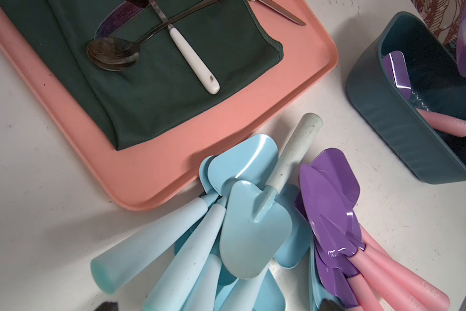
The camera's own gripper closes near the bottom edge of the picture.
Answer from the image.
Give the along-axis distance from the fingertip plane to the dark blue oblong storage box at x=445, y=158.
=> 21.9cm
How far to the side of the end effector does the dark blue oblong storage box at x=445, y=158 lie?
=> right: 30.2cm
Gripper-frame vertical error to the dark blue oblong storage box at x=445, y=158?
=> down: 2.1cm
